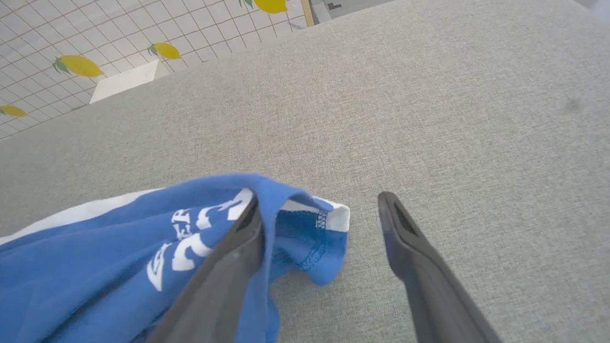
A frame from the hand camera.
Please tell me the depth of the spot at (x=416, y=184) as seen from the camera. I need it in millimetres. Number only.
178
Who is nearer to the camera, the spot at (x=557, y=19) or the spot at (x=501, y=138)?
spot at (x=501, y=138)
Please report the distance between the lens and the spot at (x=425, y=111). I need it in millimetres. Number only.
207
Give me the depth of the spot at (x=269, y=45). I need it in millimetres. Number only.
318
From the camera, how far is the spot at (x=243, y=274) (millimetres)? Number only.
78
How far from the camera would you say the spot at (x=359, y=259) is (millimetres)? Number only.
163
